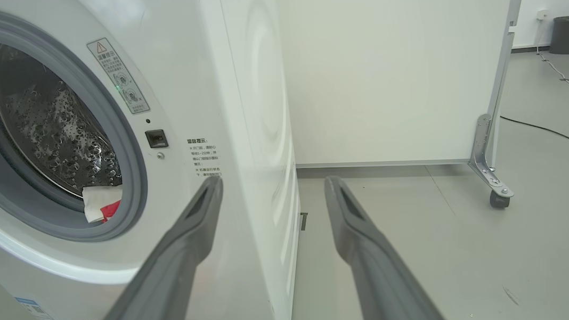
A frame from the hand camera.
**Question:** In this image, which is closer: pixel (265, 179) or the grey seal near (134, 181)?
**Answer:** The grey seal near (134, 181)

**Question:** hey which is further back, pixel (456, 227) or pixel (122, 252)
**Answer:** Pixel (456, 227)

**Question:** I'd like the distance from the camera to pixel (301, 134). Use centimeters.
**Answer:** 97 cm

